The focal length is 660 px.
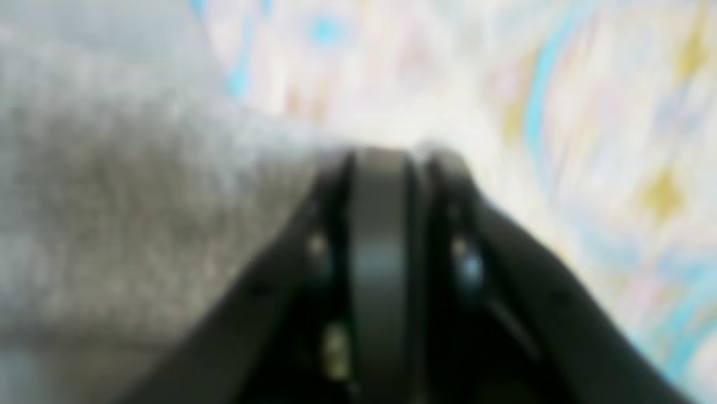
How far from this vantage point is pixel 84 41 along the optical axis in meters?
0.193

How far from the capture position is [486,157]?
0.596ft

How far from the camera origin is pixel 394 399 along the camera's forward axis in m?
0.100

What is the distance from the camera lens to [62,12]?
0.641 ft

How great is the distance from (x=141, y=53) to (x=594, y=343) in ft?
0.524

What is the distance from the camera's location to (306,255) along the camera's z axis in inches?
3.58

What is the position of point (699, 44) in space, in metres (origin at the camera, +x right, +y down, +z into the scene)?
(0.099, -0.046, 0.186)

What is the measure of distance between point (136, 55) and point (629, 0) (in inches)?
5.61

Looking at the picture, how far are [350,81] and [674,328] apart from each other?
11.2 cm

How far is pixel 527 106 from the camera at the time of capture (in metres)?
0.184

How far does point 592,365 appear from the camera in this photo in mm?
67

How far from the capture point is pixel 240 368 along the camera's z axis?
0.231 ft

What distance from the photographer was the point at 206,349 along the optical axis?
75 mm

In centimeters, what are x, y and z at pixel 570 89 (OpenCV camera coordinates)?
(6.1, -3.2, 18.5)

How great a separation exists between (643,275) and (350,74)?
0.099 meters

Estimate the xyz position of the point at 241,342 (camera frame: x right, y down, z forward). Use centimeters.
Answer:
(-1.3, 1.6, 7.5)

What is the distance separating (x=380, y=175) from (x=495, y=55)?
0.318 feet
